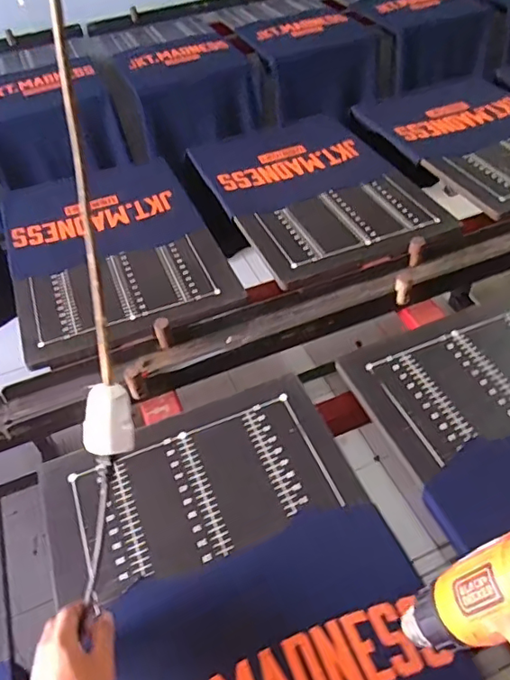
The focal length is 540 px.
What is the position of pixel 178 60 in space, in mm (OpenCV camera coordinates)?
(-283, -1036, 1988)

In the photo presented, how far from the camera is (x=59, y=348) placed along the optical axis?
95.3cm

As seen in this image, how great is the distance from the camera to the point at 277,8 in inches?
94.81

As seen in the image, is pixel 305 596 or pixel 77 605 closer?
pixel 77 605

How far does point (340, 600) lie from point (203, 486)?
0.225m

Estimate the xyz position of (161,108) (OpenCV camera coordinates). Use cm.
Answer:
(-33.4, -82.9, 192.0)

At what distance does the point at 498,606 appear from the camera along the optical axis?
39.9cm

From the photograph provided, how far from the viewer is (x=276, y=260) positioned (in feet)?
3.508

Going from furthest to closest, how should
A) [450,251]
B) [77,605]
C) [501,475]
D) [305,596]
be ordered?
[450,251], [501,475], [305,596], [77,605]

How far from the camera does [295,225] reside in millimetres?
1155

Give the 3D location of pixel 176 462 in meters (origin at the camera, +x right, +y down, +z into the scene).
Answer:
(-0.112, 0.173, 0.757)

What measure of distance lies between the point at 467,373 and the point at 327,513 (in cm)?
32.8

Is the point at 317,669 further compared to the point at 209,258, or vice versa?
the point at 209,258

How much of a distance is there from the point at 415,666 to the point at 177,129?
1.833 metres

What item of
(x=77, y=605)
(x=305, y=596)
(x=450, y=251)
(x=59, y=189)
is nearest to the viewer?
(x=77, y=605)

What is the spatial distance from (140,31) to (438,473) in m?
2.325

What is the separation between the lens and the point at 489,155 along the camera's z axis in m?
1.313

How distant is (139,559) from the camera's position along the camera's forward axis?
0.663m

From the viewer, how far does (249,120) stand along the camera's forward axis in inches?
78.08

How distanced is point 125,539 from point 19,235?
791 mm

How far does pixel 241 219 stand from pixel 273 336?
1.221 feet

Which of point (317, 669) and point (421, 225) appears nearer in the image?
point (317, 669)

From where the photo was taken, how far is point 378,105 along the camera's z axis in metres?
1.984
